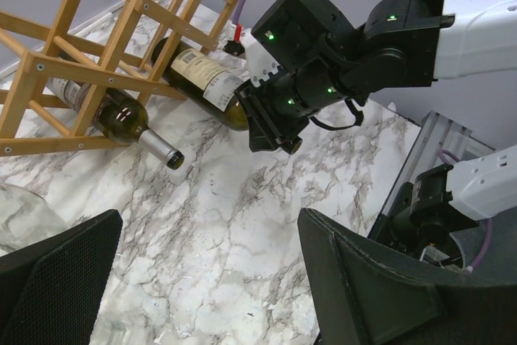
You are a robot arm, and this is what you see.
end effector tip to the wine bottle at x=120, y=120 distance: 354 mm
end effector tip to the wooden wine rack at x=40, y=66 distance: 289 mm
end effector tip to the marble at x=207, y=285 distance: 335 mm
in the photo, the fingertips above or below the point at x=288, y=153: below
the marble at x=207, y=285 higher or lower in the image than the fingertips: lower
